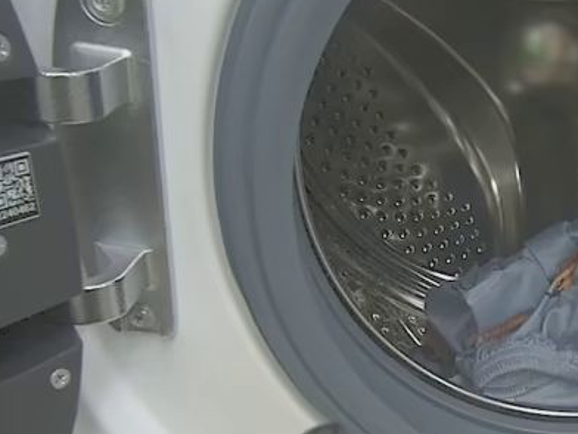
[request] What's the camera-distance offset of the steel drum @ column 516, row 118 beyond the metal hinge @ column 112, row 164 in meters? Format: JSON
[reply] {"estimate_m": 0.283}
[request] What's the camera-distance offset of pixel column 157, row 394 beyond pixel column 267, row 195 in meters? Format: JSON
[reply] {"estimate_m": 0.053}
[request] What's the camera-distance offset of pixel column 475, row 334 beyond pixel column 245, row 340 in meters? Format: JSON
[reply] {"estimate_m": 0.095}
